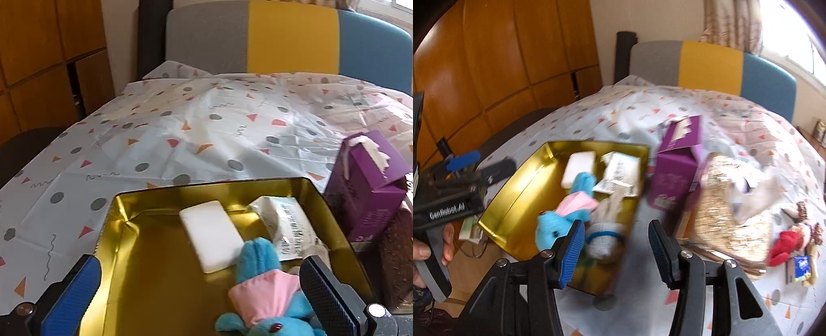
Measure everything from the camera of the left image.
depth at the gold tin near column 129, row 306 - 238 mm.
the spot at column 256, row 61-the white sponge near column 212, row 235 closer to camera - The white sponge near column 212, row 235.
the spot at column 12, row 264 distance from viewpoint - 276 mm.
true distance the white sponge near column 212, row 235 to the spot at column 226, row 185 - 77 mm.
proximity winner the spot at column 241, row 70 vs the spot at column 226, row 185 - The spot at column 226, row 185.
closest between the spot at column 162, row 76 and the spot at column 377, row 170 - The spot at column 377, row 170.
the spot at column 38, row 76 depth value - 879 mm.
